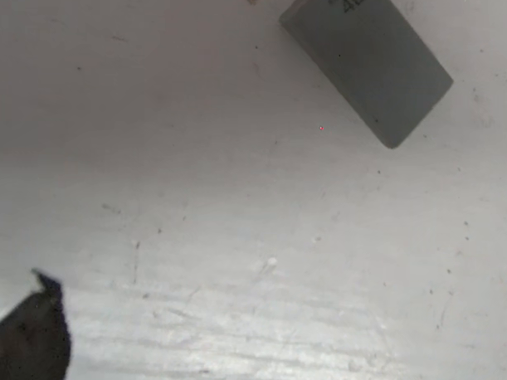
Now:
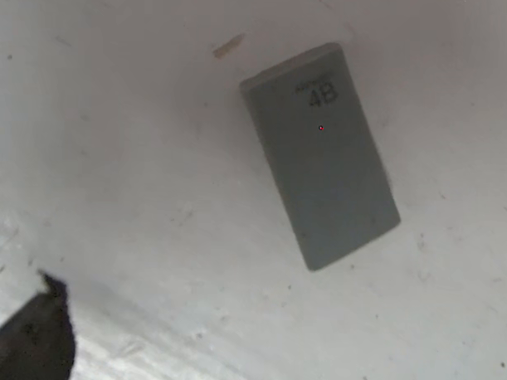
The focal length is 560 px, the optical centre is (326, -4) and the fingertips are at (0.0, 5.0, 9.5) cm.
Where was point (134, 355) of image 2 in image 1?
[271, 274]
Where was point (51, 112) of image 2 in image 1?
[130, 102]
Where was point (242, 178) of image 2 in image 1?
[308, 96]
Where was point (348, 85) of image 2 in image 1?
out of view
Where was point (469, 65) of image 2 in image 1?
out of view
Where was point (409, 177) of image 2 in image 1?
[447, 43]
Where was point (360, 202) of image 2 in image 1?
[414, 78]
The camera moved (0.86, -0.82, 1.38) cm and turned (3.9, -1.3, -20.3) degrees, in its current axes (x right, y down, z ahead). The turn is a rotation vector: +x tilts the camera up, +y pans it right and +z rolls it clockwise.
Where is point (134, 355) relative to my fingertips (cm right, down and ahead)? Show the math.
Match in image 1: (271, 274)
Lens distortion: small
Without the rotation = (271, 274) rotated by (-3.9, 1.3, 20.3) degrees = (179, 285)
Parallax in y = 285 - 355 = -70 px
Pixels from centre = 285 - (-4) = 289 px
Depth = (focal length * move down - pixels from centre * move ahead) / parallax = (560 * (-0.82) - 289 * 1.38) / (-70) = (-459.2 - 398.82) / (-70) = -858.02 / (-70) = 12.3 cm
Right of the camera ~ -4.2 cm
Down from the camera ~ 7.4 cm
Offset = (right, down, depth) - fingertips = (-4.2, 7.4, 12.3) - (0.0, 5.0, 9.5) = (-4.2, 2.4, 2.8) cm
Between the fingers? no
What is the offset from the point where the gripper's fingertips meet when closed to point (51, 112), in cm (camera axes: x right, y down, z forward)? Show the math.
Match in image 1: (130, 102)
Lens distortion: small
Without the rotation = (130, 102) rotated by (-3.9, 1.3, 20.3) degrees = (111, 67)
Parallax in x = 111 - 51 = 60 px
Pixels from centre = 111 - 326 = -215 px
Depth = (focal length * move right - pixels from centre * move ahead) / parallax = (560 * 0.86 - (-215) * 1.38) / 60 = (481.6 - (-296.7)) / 60 = 778.3 / 60 = 13.0 cm
Right of the camera ~ -6.4 cm
Down from the camera ~ 2.5 cm
Offset = (right, down, depth) - fingertips = (-6.4, 2.5, 13.0) - (0.0, 5.0, 9.5) = (-6.4, -2.5, 3.5) cm
Between the fingers? no
